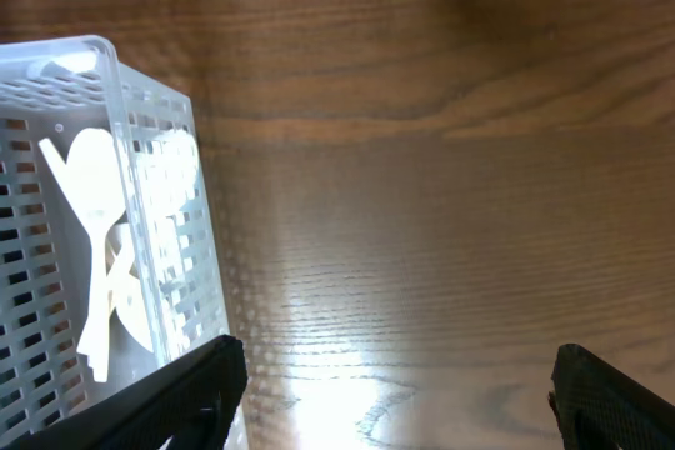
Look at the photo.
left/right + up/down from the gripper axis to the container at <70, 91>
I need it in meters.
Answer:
0.184 meters left / 0.045 meters up
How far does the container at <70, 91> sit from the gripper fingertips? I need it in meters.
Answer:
approx. 0.249 meters
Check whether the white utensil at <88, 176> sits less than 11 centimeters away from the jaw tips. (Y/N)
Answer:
N
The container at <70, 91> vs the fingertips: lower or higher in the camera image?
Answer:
higher
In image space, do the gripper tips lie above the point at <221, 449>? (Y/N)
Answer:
Y
